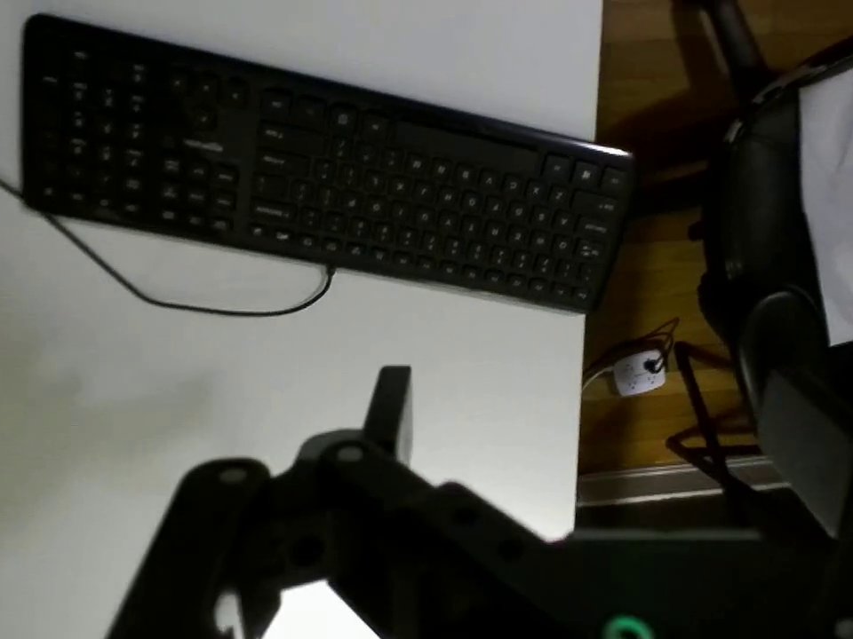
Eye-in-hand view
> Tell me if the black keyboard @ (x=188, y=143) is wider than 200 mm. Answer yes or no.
no
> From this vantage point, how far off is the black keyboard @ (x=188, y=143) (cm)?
47.5 cm
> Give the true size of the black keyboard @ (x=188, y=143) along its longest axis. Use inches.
17.7 in
